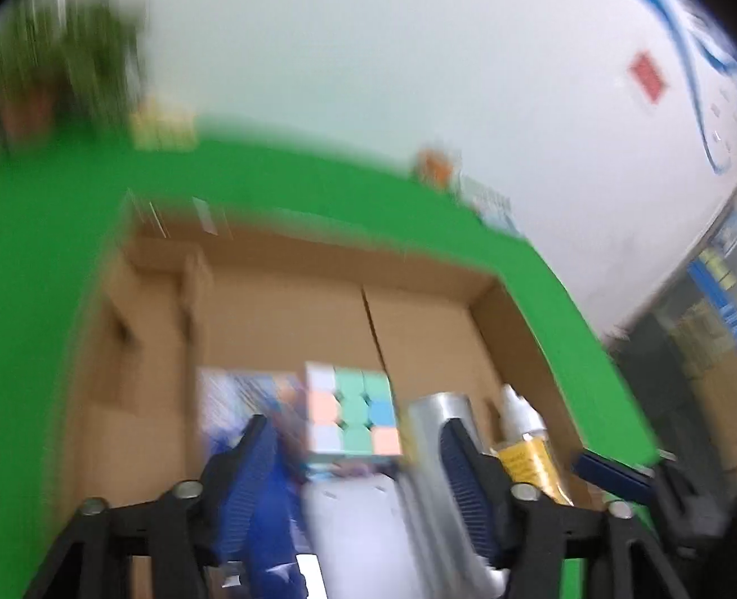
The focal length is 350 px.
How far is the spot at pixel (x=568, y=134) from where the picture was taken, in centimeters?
85.9 cm
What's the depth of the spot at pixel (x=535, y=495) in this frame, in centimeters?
6.8 cm
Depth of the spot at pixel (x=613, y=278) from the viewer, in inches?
59.2 in
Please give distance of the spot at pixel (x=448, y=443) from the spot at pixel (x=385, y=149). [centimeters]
83.7 cm
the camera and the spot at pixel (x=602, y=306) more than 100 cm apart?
Yep
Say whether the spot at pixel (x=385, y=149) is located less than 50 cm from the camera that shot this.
Nope
